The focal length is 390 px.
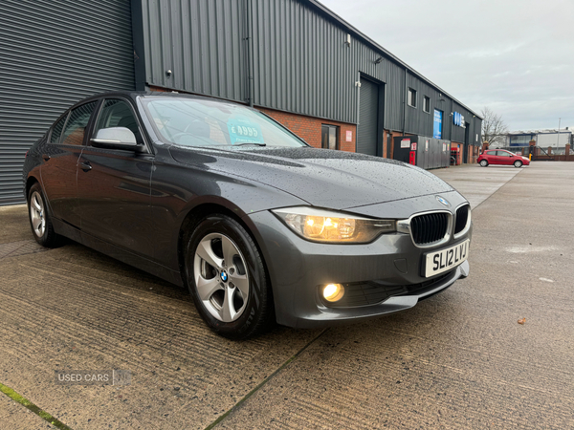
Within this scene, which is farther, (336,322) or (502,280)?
(502,280)

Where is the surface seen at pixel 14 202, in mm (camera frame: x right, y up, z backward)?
(-5067, 240, -7230)

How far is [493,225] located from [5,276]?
6.05 m

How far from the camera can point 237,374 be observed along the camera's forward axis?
5.99ft

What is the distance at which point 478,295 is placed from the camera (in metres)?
2.88

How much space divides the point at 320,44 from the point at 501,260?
1262 centimetres

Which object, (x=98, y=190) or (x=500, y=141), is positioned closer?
(x=98, y=190)

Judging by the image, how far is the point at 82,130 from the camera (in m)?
3.30

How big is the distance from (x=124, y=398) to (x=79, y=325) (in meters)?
0.84

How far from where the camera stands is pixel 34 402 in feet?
5.25

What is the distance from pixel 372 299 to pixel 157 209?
1355 millimetres

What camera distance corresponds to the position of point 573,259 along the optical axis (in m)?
3.95

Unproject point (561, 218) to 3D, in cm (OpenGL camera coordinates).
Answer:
(459, -6, -650)

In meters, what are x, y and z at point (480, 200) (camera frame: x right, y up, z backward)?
(4.62, 0.35, -9.26)

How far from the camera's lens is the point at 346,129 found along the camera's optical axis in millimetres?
16797

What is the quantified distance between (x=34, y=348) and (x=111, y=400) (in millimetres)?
703

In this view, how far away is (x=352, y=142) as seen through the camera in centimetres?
1739

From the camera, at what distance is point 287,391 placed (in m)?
1.71

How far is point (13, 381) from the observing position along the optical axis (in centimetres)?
174

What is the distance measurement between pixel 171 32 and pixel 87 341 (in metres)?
8.23

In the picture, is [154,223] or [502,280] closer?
[154,223]

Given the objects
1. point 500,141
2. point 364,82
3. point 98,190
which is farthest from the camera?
point 500,141

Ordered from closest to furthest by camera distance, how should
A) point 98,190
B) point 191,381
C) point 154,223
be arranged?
1. point 191,381
2. point 154,223
3. point 98,190
